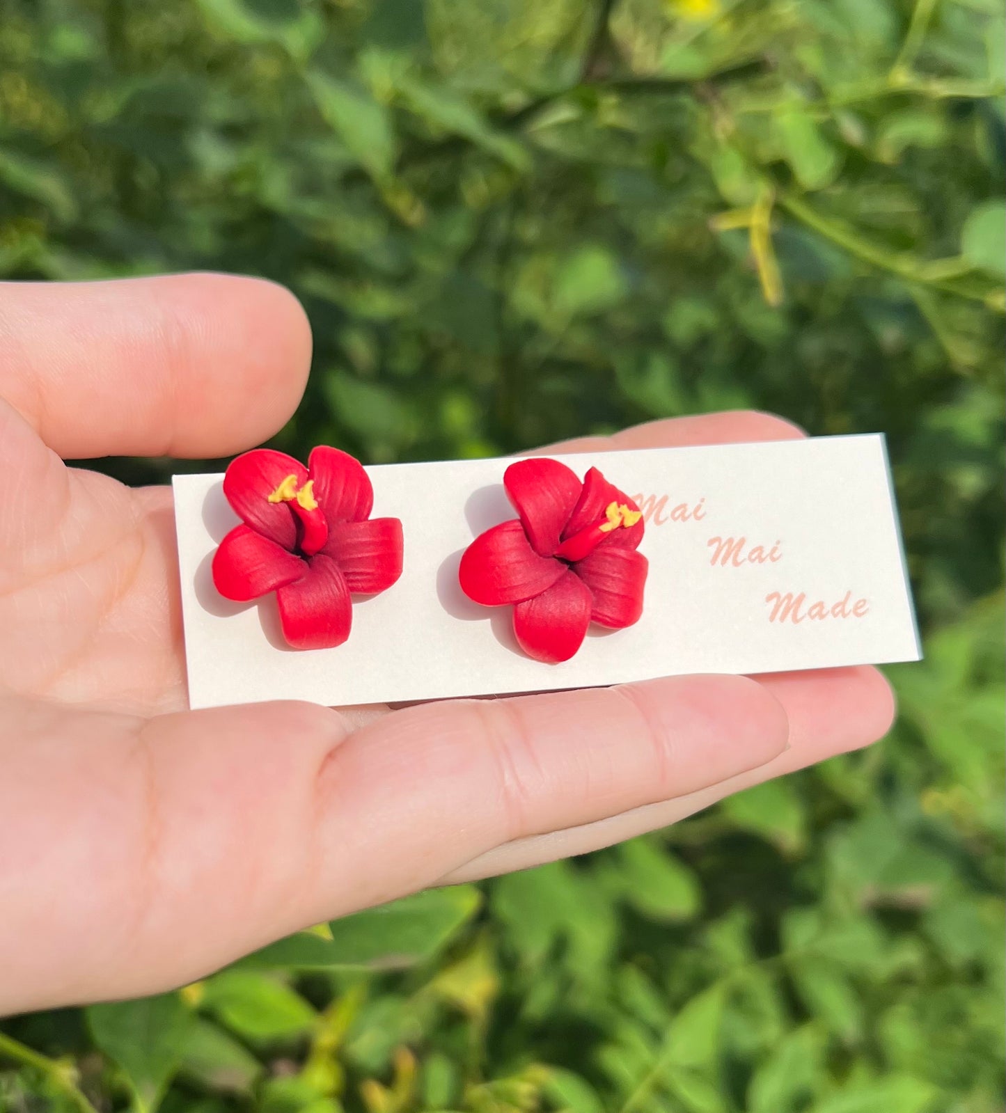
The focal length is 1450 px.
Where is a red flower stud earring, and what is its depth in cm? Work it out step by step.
Pixel: (306, 541)
Opposite edges: (266, 450), (346, 637)
Size in pixels = √((346 - 266)² + (637 - 450)²) = 203 px
Real size ≈ 2.3 cm
Distance = focal length · real size / size in pixels = 1450 · 2.3 / 203 = 16.4 cm
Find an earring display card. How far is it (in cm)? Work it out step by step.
Pixel: (702, 607)
Opposite edges: (185, 624), (897, 546)
Size in pixels = √((897 - 185)² + (624 - 546)²) = 716 px
Real size ≈ 8.8 cm
Distance = focal length · real size / size in pixels = 1450 · 8.8 / 716 = 17.8 cm
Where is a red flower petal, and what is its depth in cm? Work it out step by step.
Pixel: (505, 566)
Opposite edges: (459, 568), (564, 566)
Size in pixels = √((564 - 459)² + (568 - 566)²) = 105 px
Real size ≈ 1.2 cm
Distance = focal length · real size / size in pixels = 1450 · 1.2 / 105 = 16.6 cm
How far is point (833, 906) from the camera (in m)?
0.203
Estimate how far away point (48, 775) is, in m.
0.137
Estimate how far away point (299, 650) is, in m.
0.169
